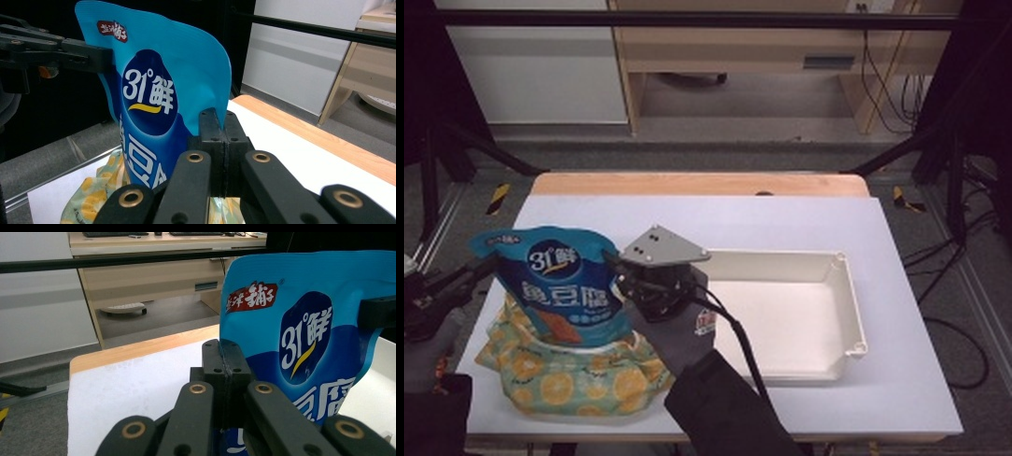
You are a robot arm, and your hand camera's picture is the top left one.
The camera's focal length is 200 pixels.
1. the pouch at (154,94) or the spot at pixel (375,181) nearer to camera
The pouch at (154,94) is nearer.
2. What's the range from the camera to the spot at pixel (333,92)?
The camera is 132 cm from the spot at pixel (333,92).
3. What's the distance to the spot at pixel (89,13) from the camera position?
Depth: 17 cm.
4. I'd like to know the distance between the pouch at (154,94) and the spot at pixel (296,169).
Close to 34 cm.
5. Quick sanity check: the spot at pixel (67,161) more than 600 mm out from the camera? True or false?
true
